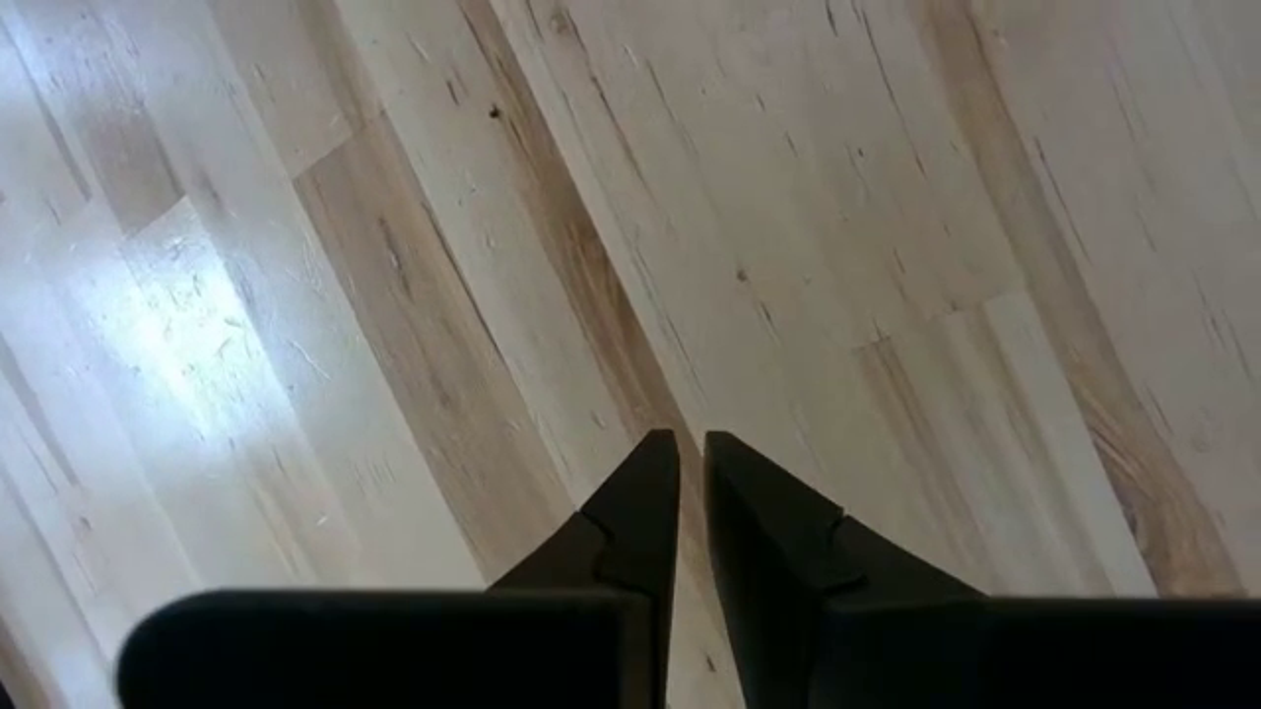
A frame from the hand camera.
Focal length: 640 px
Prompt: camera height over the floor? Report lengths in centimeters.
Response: 16.5 centimeters.

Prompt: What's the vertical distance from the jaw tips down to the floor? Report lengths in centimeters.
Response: 6.5 centimeters.

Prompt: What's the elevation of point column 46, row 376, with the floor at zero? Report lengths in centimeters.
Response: 0.0 centimeters.

